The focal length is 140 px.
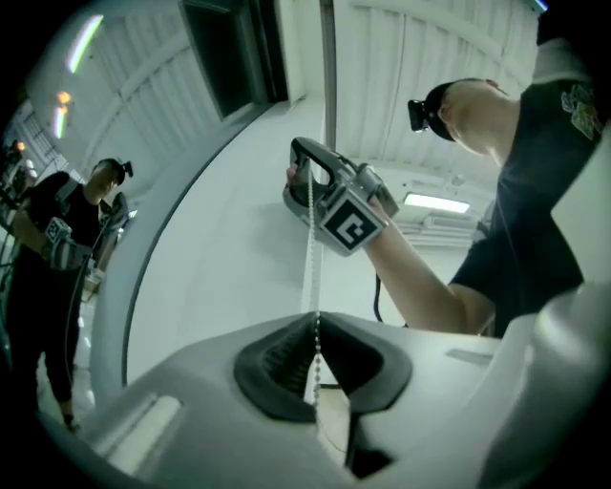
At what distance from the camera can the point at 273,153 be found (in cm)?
34.8

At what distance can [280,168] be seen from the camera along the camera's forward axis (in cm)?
30.6

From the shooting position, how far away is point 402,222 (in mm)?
2311

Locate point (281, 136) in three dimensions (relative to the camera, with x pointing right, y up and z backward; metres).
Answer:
(-0.096, 0.357, -0.410)

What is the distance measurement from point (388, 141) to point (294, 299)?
5.866ft

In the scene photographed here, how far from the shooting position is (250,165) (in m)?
0.325

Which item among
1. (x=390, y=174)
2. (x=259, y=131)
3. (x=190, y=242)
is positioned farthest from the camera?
(x=390, y=174)

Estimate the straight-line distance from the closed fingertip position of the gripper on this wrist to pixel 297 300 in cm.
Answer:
6.8

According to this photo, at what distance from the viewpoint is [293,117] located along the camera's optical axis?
20.49 inches

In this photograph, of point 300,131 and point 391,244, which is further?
point 300,131

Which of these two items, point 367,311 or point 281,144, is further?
point 367,311

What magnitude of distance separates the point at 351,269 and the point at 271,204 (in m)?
2.451

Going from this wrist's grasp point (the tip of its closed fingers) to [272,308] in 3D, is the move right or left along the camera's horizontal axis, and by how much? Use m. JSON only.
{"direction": "left", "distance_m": 0.054}

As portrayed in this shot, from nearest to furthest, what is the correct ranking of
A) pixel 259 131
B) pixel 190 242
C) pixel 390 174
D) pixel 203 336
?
pixel 203 336 < pixel 190 242 < pixel 259 131 < pixel 390 174

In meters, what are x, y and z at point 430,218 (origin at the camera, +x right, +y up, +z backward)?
(2.033, 0.418, -2.003)

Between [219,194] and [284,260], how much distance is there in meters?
0.228

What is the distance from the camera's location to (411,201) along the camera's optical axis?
61.34 inches

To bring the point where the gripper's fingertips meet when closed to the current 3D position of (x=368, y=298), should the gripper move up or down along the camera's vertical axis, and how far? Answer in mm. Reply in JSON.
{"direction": "down", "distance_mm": 897}

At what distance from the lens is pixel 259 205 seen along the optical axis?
0.250 meters

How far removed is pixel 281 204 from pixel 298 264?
0.117 meters

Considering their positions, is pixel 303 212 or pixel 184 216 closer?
pixel 303 212

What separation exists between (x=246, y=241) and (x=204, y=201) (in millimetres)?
172

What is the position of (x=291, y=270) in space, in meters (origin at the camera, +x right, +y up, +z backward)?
(-0.025, -0.037, -0.189)

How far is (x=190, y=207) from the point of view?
27.0 cm

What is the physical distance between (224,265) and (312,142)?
0.225 metres

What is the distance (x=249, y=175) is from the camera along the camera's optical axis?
303 millimetres

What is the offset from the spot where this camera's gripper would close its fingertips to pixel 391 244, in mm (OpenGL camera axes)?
(105, 50, -73)
